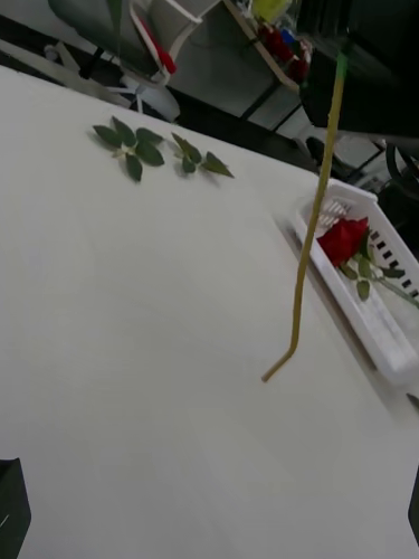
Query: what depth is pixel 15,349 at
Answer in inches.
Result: About 13.3 in.
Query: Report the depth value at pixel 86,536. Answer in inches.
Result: About 11.8 in.
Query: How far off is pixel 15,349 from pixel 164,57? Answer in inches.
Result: About 56.8 in.
